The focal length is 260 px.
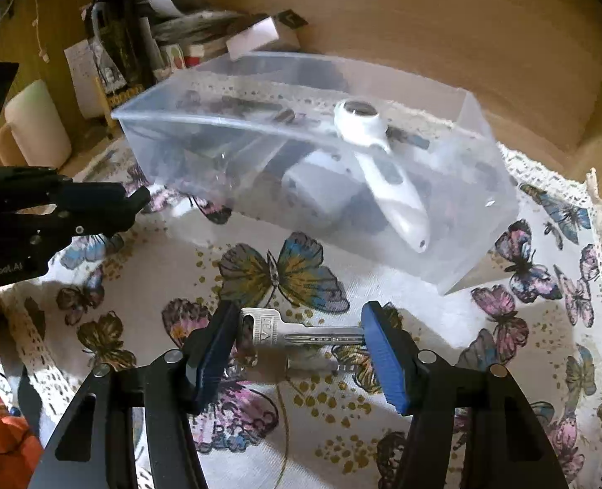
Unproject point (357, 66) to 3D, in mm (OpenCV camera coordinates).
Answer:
(53, -166, 194)

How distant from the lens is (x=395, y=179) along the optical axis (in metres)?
0.099

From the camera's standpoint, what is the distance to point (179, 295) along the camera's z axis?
13.8 cm

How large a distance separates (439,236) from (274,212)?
96 millimetres

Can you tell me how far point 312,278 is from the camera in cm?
14.4

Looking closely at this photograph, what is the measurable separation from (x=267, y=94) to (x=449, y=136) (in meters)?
0.211

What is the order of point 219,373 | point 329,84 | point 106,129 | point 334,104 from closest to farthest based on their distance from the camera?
point 219,373 → point 329,84 → point 334,104 → point 106,129

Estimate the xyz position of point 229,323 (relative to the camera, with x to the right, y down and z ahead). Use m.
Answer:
(-0.028, 0.031, 0.095)

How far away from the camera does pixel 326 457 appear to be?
88mm

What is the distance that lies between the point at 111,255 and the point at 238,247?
0.335ft

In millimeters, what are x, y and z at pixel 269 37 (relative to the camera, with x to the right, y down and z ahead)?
(-36, -245, 230)

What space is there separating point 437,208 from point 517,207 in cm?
3.7

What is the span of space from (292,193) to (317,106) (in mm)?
188

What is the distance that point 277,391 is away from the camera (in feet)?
0.356

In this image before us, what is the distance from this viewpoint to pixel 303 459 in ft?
0.287

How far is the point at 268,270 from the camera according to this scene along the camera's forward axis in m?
0.148

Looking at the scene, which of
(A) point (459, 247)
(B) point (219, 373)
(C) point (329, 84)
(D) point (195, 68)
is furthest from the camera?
(C) point (329, 84)

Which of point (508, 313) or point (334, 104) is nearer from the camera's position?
point (508, 313)

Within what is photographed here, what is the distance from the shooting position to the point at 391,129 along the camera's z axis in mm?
244

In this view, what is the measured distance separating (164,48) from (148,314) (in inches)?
13.00

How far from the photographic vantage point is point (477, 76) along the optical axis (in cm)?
21.6

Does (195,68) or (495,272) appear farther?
(195,68)

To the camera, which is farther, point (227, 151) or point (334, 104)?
point (334, 104)
